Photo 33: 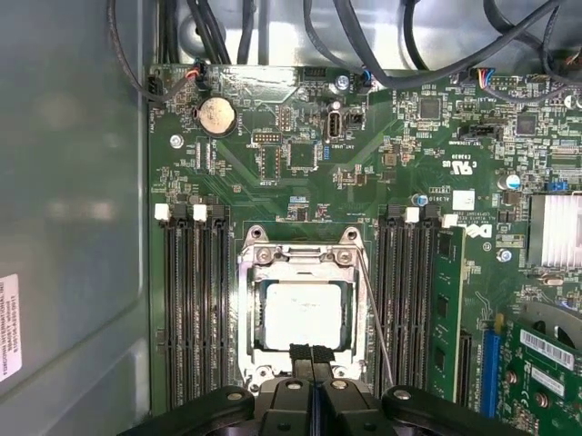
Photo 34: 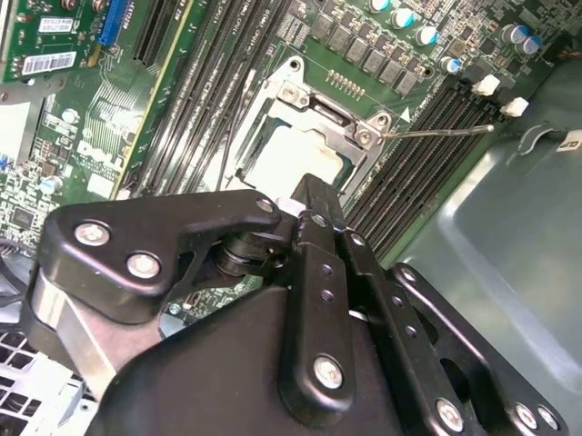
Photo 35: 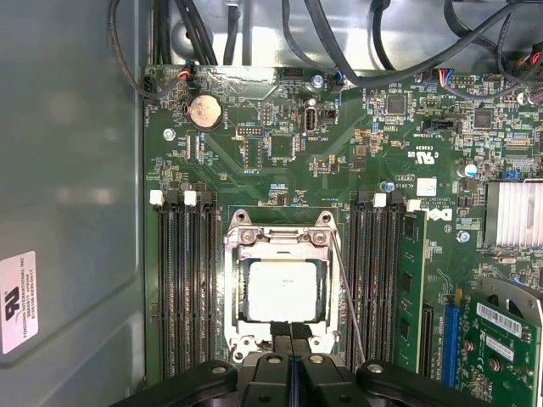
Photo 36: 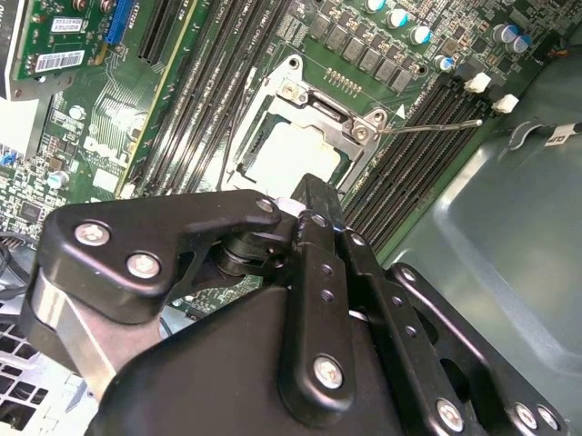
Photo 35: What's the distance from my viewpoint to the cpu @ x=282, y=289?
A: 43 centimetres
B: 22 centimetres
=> B: 22 centimetres
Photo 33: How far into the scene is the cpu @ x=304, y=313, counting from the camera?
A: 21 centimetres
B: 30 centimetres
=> A: 21 centimetres
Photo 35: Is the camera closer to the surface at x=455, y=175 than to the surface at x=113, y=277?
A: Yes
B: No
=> B: No
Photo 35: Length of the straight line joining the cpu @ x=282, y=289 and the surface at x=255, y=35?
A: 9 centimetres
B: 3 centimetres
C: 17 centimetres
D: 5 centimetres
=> C: 17 centimetres
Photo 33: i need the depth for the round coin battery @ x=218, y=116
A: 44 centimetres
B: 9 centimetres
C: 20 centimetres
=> C: 20 centimetres
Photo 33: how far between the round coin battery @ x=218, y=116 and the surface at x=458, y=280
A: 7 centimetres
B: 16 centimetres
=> B: 16 centimetres
